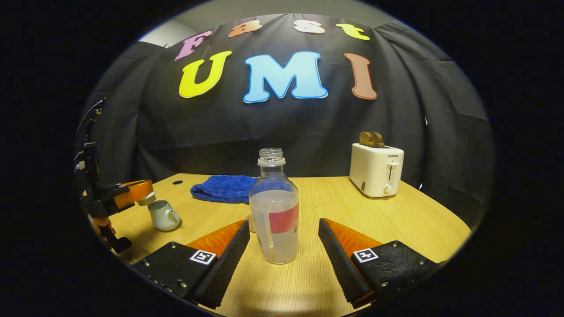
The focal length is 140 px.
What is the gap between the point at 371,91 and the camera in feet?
1.494

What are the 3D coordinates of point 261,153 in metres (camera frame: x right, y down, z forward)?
(-0.022, -0.011, 0.140)

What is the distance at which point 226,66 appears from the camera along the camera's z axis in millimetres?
472

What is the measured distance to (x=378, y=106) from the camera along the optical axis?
18.42 inches

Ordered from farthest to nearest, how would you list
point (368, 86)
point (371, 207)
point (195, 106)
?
point (195, 106), point (368, 86), point (371, 207)

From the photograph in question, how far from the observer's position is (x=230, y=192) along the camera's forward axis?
37.1cm

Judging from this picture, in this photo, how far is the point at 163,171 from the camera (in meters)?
0.550

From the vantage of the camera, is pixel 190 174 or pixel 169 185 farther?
pixel 190 174

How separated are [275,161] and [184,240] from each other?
0.249m

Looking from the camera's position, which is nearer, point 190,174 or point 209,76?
point 209,76

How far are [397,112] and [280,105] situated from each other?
22.07 inches

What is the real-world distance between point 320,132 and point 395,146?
38.0 cm

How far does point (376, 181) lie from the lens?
11.96 inches

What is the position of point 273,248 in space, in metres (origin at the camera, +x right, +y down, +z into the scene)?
(-0.012, 0.115, 0.136)

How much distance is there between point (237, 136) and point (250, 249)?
0.477m

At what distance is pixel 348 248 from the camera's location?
8.0 cm

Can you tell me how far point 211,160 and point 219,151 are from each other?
0.218ft

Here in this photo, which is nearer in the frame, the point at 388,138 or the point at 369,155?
the point at 369,155

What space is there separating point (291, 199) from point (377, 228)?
0.220 m

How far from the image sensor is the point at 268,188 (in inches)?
4.98

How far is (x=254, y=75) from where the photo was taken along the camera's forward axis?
0.479 meters

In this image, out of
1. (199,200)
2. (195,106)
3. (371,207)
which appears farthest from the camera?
(195,106)

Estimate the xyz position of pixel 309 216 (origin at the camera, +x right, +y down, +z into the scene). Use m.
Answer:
(0.058, 0.133, 0.281)
